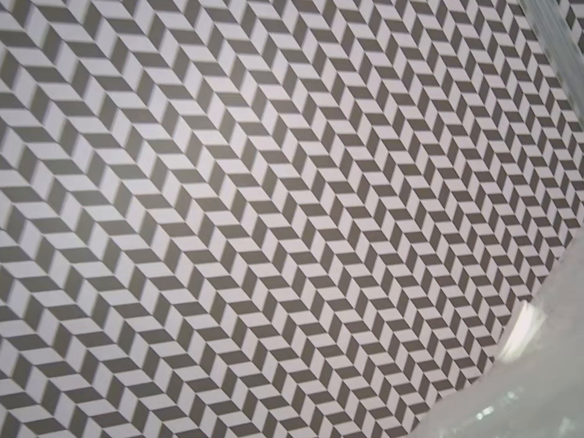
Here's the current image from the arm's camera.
What is the distance between the camera and the surface at (409, 372)? Report lengths in inches.
~21.0 inches
How far is the surface at (409, 372) located from the surface at (235, 183)? Report lengths in inches.
~13.8 inches
How far is the surface at (421, 69) from me, looking through this camera? Report lengths in inches.
~21.7 inches
Along the viewing direction, how far away is the surface at (293, 316)? Report lengths in inches.
~20.3 inches
